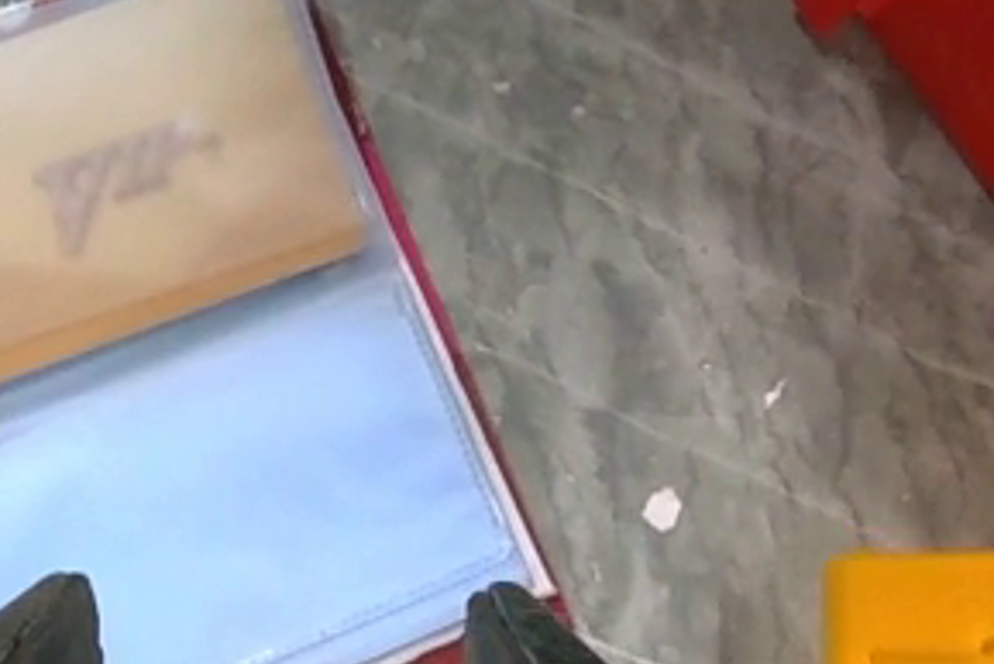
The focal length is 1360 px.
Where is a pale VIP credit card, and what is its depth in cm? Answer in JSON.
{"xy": [87, 177], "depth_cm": 23.4}
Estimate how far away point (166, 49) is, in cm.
23.3
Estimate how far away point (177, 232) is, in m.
0.237
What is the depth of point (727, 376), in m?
0.251
